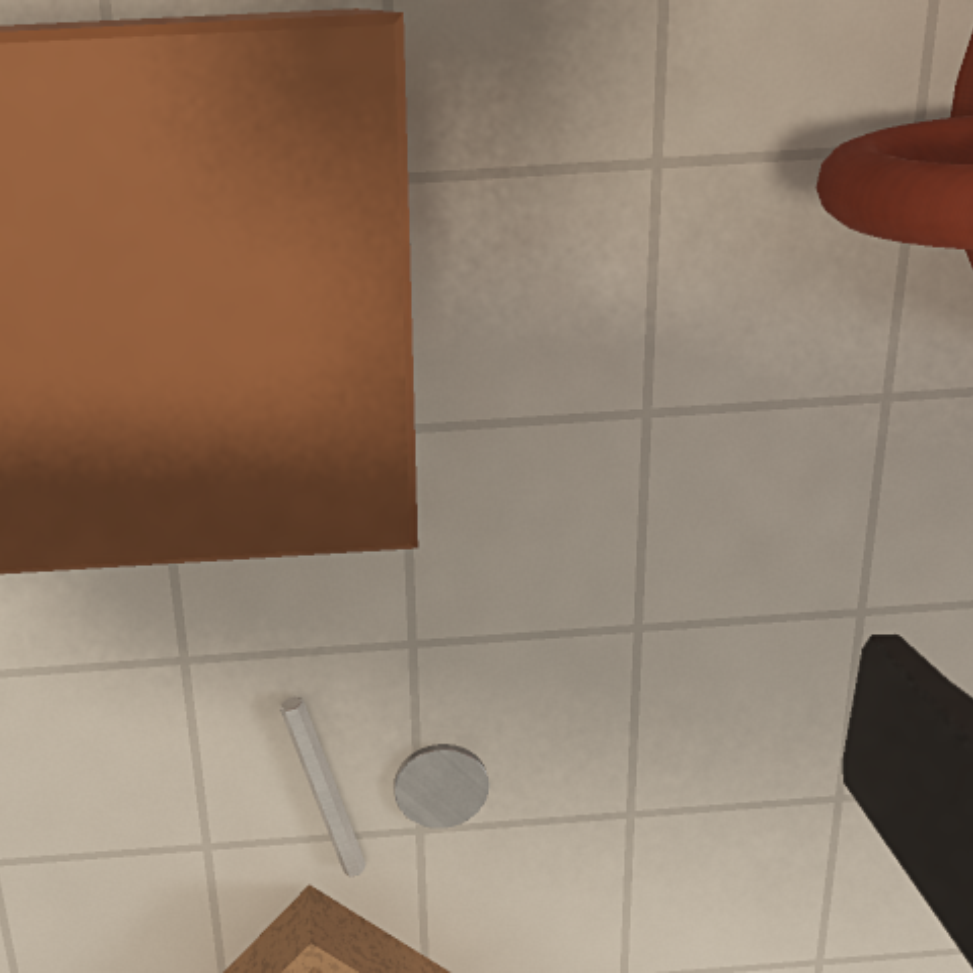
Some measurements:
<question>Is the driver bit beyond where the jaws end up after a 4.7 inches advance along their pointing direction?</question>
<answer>no</answer>
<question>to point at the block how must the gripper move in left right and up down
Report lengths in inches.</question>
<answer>0.8 inches left; 1.5 inches up</answer>
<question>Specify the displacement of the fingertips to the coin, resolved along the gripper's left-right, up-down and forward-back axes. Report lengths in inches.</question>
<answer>0.9 inches right; 3.0 inches down; 3.8 inches forward</answer>
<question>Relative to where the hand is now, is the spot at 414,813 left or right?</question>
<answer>right</answer>
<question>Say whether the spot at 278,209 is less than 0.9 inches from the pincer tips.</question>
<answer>no</answer>
